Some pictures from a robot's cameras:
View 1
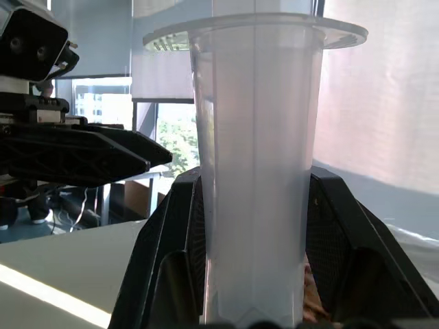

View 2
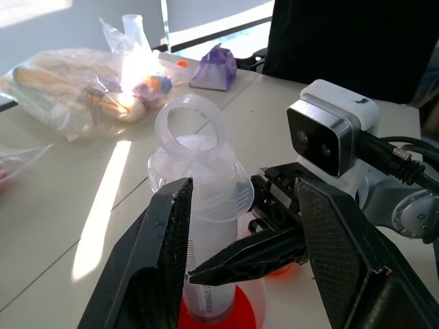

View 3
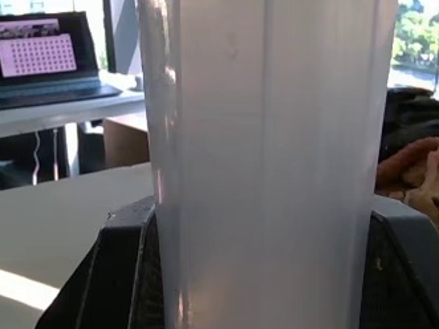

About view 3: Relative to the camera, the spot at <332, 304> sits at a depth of 3 in.
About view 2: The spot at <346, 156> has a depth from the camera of 6 in.
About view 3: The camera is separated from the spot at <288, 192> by 3 in.
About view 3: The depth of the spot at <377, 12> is 3 in.
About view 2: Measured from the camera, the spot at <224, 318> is 8 in away.
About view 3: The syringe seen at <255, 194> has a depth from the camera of 3 in.
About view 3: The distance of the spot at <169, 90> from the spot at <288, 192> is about 1 in.
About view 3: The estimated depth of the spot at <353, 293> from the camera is 3 in.
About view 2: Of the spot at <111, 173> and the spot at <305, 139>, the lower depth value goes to the spot at <305, 139>.
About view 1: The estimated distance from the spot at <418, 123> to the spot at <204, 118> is 29 in.
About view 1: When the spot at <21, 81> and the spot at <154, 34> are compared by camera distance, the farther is the spot at <21, 81>.
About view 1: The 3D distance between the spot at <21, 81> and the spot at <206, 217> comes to 6 in.
